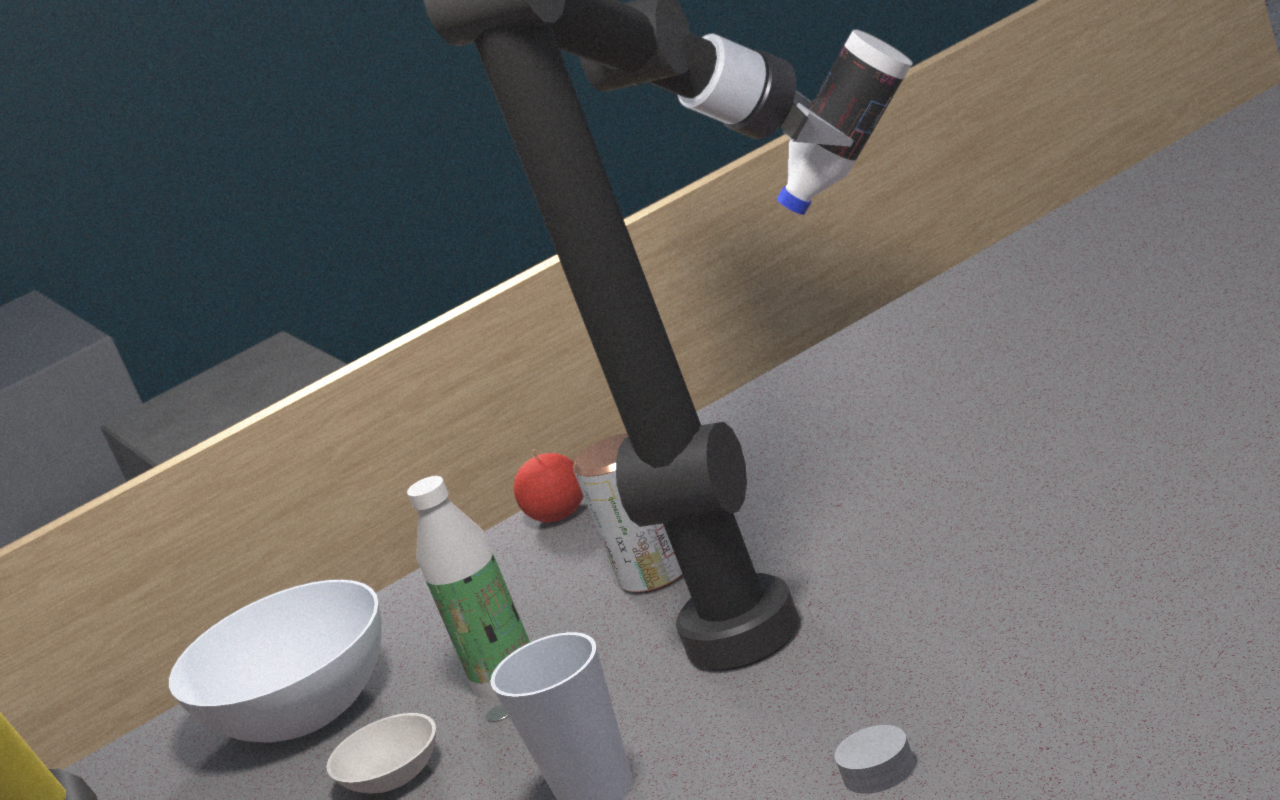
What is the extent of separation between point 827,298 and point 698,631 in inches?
35.04

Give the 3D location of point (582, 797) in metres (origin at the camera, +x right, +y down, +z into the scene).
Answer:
(-0.042, 0.289, 1.892)

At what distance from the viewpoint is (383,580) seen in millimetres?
2664

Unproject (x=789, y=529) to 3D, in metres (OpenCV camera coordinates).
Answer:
(0.126, 0.109, 2.201)

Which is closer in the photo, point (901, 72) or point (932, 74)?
point (901, 72)

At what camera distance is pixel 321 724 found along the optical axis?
7.052 feet

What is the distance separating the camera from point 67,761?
254.5cm

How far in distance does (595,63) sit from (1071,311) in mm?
504

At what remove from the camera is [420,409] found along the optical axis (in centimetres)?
264.5

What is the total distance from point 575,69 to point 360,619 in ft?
10.893

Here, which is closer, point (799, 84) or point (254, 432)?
point (254, 432)

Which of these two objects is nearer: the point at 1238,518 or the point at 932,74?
the point at 1238,518

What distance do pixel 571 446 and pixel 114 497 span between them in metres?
0.490

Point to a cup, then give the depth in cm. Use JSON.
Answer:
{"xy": [565, 716], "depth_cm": 185.7}

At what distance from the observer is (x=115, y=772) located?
222.8cm

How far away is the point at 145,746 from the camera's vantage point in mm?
2253

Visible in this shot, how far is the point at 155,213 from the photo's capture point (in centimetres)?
515.5

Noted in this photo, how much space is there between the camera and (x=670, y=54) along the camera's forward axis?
2252mm
